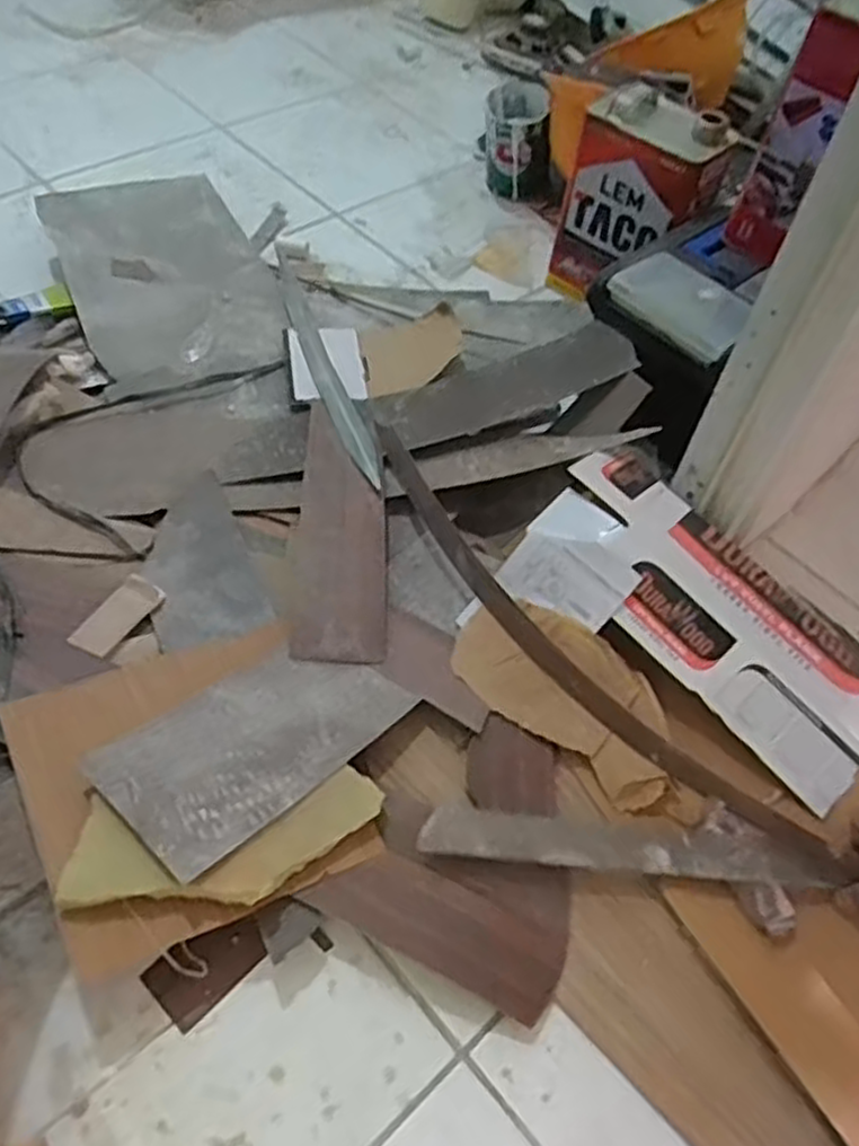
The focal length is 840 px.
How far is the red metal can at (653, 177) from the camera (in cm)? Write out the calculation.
Opposite edges: (652, 86), (575, 298)
Physical size ≈ 28.9 cm
Apparent size = √((652 - 575)² + (298 - 86)²) = 226 px
Depth = focal length × physical size / apparent size = 840 × 28.9 / 226 = 107.4 cm
